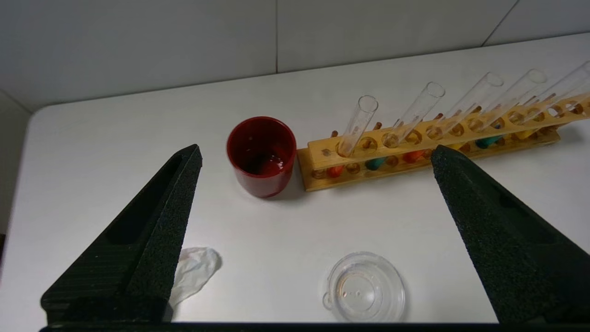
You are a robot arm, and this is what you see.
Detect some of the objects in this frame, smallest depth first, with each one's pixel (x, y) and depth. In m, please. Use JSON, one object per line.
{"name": "glass test tube", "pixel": [432, 92], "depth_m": 0.278}
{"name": "crumpled white tissue", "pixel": [195, 266], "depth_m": 0.370}
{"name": "clear plastic lid", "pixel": [364, 287], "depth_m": 0.374}
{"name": "red cup", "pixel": [261, 151], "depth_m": 0.433}
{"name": "wooden test tube rack", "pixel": [540, 131], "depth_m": 0.466}

